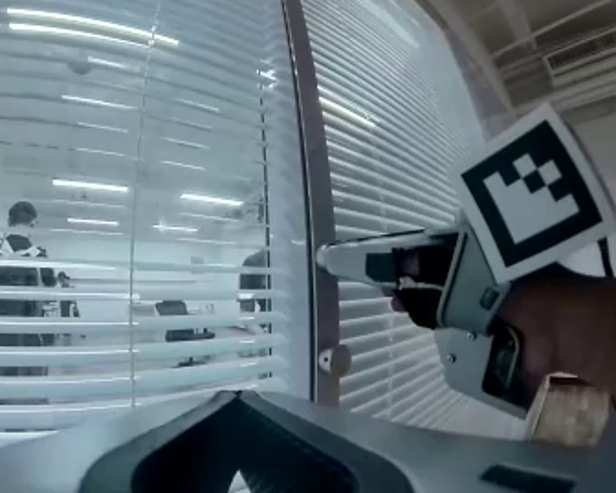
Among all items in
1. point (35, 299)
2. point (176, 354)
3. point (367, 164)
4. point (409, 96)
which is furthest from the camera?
point (409, 96)

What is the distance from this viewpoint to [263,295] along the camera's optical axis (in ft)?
0.782

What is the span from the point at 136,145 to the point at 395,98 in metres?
0.501

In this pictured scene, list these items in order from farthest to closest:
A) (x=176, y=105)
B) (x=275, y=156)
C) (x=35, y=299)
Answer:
(x=275, y=156) > (x=176, y=105) > (x=35, y=299)

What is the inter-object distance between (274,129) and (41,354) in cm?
28.8

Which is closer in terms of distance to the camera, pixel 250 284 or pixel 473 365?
pixel 473 365

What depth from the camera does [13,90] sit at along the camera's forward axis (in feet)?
0.387

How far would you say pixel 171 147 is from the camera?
204 mm

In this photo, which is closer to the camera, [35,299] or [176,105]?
[35,299]

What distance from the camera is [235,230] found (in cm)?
23.2

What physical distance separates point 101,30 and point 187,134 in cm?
13.6

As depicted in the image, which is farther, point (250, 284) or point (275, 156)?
point (275, 156)

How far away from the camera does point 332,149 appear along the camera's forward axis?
0.343m

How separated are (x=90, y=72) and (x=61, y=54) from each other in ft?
0.108

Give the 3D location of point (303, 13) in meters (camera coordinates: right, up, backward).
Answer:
(0.012, 0.348, -0.357)

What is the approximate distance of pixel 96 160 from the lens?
160 millimetres

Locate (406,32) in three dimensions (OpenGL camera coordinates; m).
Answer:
(0.319, 0.628, -0.729)

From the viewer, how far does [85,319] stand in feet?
0.456

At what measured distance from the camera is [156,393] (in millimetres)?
162

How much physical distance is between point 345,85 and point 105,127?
13.79 inches

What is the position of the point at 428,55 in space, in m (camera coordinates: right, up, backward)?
(0.408, 0.600, -0.804)

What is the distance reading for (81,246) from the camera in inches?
5.74

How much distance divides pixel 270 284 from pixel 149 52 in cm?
24.8
